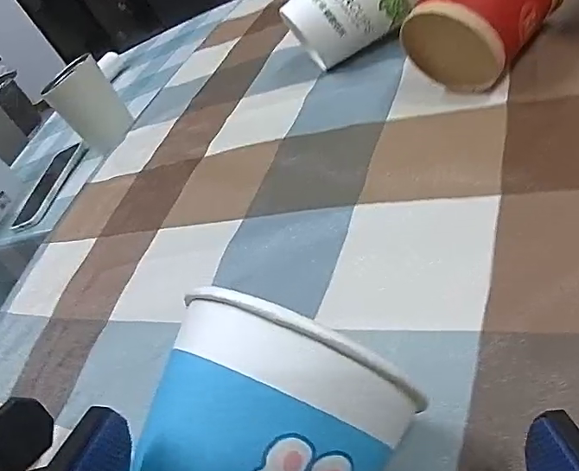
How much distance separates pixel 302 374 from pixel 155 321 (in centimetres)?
17.6

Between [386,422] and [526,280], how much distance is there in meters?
0.095

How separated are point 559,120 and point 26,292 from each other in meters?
0.384

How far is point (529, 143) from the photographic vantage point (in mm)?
225

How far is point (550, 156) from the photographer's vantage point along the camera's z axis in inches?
8.39

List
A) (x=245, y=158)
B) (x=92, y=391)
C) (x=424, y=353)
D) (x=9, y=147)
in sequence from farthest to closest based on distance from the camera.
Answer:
(x=9, y=147), (x=245, y=158), (x=92, y=391), (x=424, y=353)

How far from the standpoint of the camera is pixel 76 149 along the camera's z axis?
97.2 centimetres

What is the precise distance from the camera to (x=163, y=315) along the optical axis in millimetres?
268

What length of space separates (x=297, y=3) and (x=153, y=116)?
0.705ft

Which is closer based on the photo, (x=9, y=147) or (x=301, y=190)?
(x=301, y=190)

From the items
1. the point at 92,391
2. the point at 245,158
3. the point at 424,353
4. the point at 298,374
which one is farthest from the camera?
the point at 245,158

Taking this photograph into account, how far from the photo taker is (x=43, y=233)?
0.739 metres

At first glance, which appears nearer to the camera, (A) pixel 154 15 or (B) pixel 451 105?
(B) pixel 451 105

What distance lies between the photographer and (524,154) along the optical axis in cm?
22.3

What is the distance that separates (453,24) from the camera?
239 millimetres

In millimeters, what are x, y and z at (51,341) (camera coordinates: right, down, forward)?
(-155, 66, 314)

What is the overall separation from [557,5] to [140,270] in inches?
11.77

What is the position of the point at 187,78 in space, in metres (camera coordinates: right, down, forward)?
(-0.102, -0.158, 0.510)

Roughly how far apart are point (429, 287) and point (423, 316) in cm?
1.3

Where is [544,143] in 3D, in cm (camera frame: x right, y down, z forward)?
(11.5, -4.4, 22.1)

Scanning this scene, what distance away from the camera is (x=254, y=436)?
0.349 ft

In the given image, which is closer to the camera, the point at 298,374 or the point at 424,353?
the point at 298,374

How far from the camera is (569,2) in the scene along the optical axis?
29.2cm
